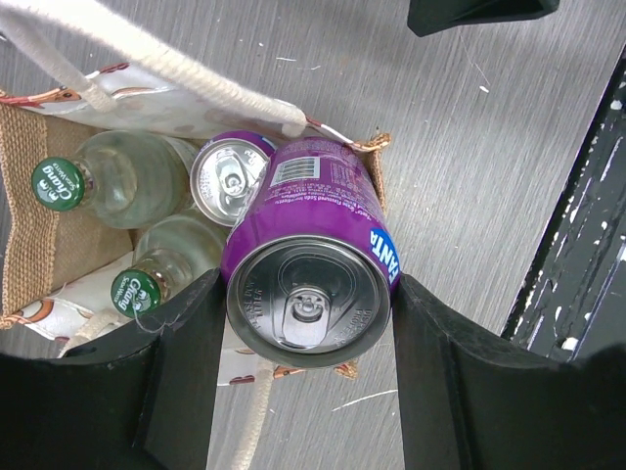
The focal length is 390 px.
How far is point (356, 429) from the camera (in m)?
0.387
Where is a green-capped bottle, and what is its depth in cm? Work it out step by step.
Location: (127, 176)
Edge pixels: (114, 131), (114, 226)
Apparent span = 226 - 131 = 95 px
True span ≈ 5.8 cm
Depth = focal length * true span / apparent span = 390 * 5.8 / 95 = 23.8 cm
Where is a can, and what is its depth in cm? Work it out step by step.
Location: (311, 266)
Edge pixels: (228, 284), (385, 228)
Apparent span = sqrt((385 - 228)^2 + (284 - 228)^2) = 167 px
True span ≈ 5.5 cm
Depth = focal length * true span / apparent span = 390 * 5.5 / 167 = 12.8 cm
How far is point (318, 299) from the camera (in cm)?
12.4
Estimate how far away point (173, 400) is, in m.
0.088
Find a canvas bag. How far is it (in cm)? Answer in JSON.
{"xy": [163, 93], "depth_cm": 22.4}
